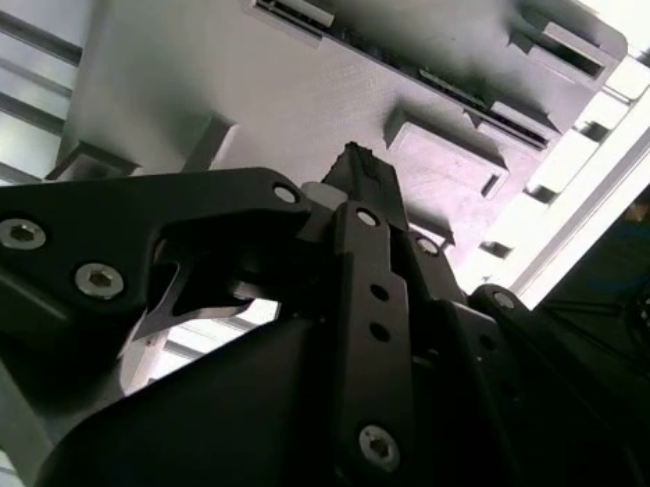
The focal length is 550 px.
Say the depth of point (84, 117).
It's 26.3 centimetres away.
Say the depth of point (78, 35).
It's 24.5 centimetres away.
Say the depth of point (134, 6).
It's 23.2 centimetres away.
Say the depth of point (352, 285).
It's 9.5 centimetres away.
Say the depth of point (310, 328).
It's 9.2 centimetres away.
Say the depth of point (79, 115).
It's 26.2 centimetres away.
